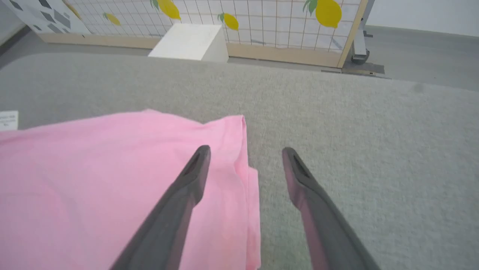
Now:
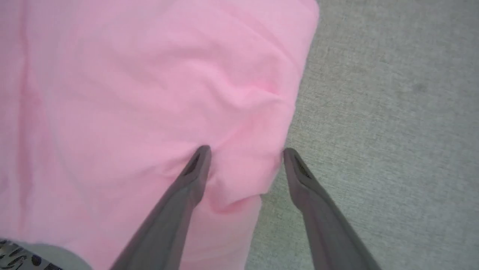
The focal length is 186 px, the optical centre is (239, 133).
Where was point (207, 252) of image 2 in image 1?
out of view
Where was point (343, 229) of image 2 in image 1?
on the gripper
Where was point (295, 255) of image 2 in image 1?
out of view
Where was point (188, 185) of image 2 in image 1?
on the gripper
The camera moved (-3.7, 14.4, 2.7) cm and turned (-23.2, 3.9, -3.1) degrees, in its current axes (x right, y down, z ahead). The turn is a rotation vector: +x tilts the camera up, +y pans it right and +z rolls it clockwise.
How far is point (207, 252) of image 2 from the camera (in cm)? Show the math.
Same point in image 1: out of view, so can't triangulate
Depth by eye ≈ 10.7 cm
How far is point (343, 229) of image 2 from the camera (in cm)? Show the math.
Same point in image 1: it moves with the camera, so can't triangulate
Depth by eye ≈ 6.1 cm
